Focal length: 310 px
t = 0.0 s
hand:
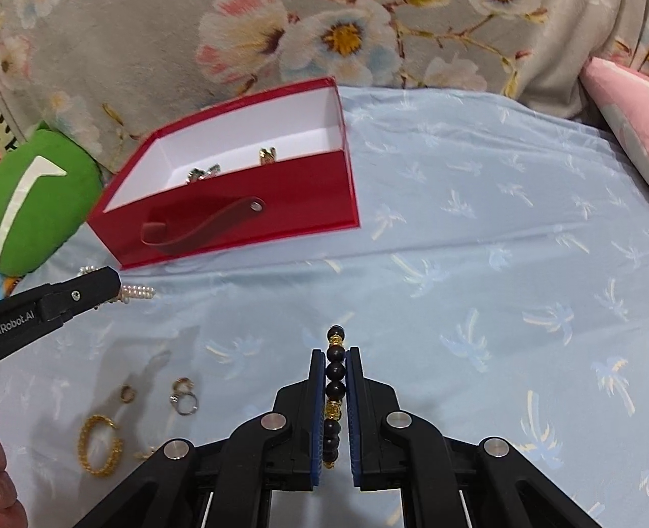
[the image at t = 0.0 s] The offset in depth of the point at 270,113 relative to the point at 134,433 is 263 mm.
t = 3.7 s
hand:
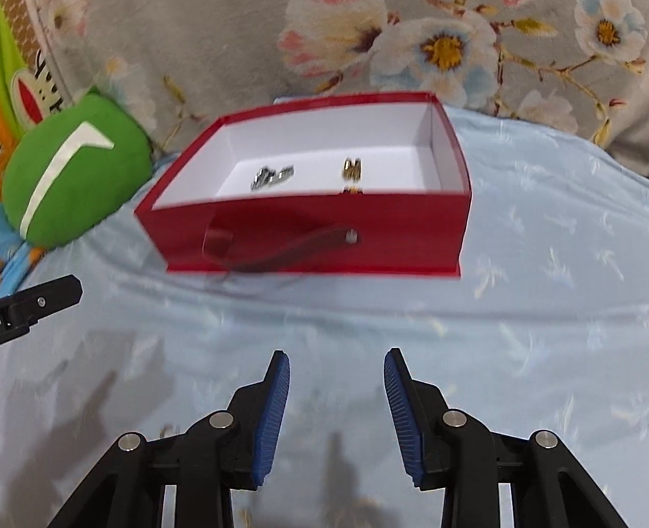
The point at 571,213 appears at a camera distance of 318 mm.
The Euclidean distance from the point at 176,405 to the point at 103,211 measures 476 mm.
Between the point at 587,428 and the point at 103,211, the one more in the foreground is the point at 587,428.
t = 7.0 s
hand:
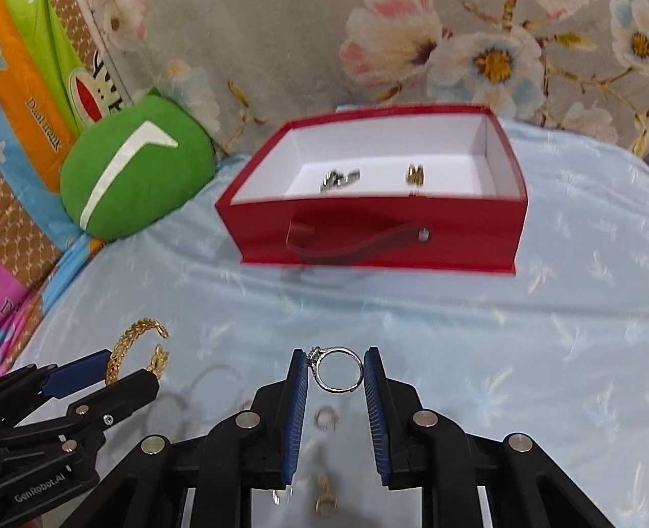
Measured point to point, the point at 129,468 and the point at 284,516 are 165 mm apart.
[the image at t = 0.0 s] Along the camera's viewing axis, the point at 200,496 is 54 mm out.
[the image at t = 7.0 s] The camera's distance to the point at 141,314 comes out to 363 mm.
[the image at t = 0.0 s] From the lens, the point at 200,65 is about 456 mm away.
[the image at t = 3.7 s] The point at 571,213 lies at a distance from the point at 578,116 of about 248 mm.
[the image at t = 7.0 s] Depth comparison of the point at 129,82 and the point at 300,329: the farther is the point at 129,82.
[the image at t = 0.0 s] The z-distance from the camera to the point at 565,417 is 147 mm.
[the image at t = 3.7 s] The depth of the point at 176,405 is 215 mm.
